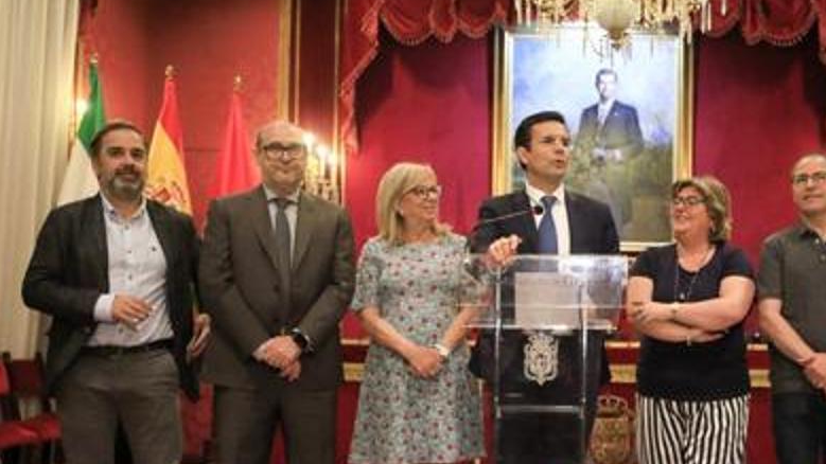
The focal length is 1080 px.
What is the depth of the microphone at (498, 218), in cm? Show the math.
Edges: (478, 214), (543, 217)
Physical size parallel to the image plane ≈ 19.5 cm
Size in the image = √((543 - 478)² + (217 - 214)²) = 65 px
Distance from the camera = focal length × physical size / size in the image = 1080 × 19.5 / 65 = 324.0 cm
